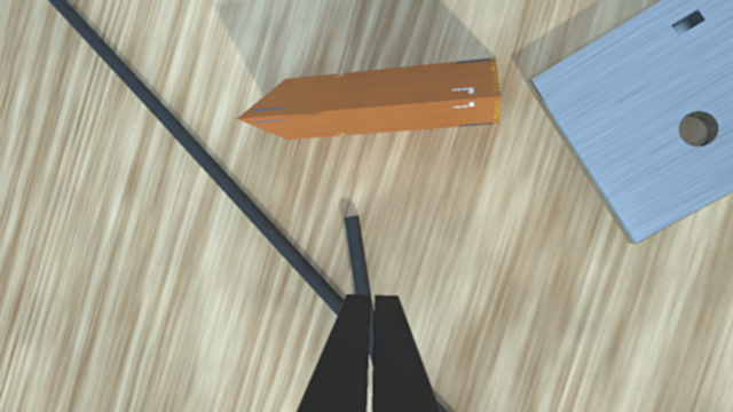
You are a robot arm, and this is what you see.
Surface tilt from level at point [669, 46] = 0 degrees
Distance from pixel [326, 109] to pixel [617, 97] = 11 cm
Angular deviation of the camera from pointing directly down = 13 degrees
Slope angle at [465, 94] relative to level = 59 degrees
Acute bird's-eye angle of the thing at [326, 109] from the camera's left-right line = 2 degrees
